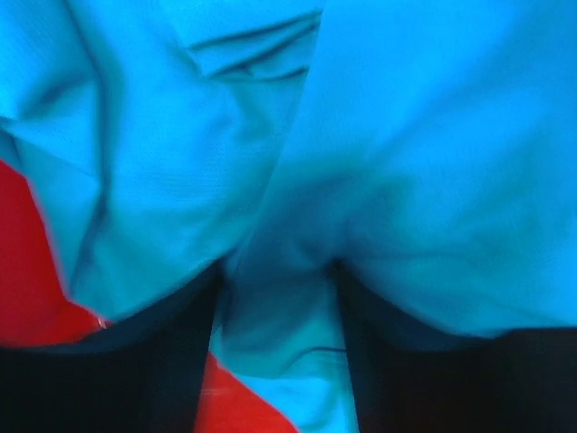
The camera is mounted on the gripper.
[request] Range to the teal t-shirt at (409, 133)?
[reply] 106 millimeters
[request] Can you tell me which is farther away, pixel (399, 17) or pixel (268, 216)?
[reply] Pixel (268, 216)
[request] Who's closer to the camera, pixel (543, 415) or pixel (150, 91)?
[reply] Pixel (543, 415)
